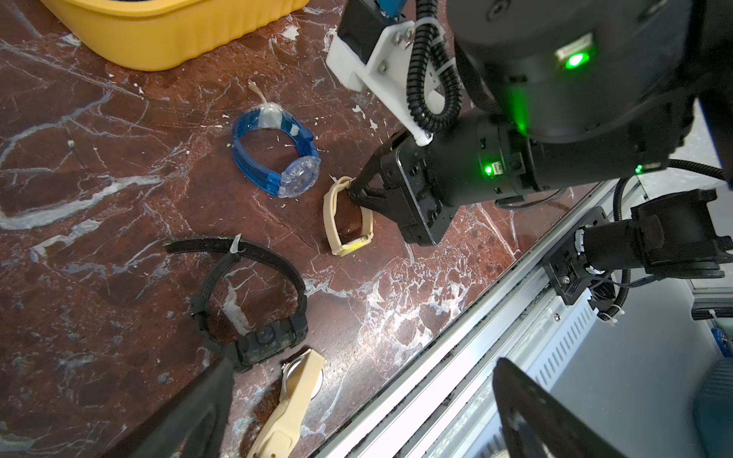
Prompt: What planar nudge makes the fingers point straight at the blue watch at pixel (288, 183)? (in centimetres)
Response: 6.0 centimeters to the left, then 2.5 centimeters up

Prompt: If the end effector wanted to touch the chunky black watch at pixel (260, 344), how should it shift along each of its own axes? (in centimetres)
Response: 6.2 centimeters to the left, then 4.0 centimeters down, then 4.6 centimeters forward

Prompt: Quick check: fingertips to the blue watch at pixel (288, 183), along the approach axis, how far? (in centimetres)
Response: about 13.4 centimeters

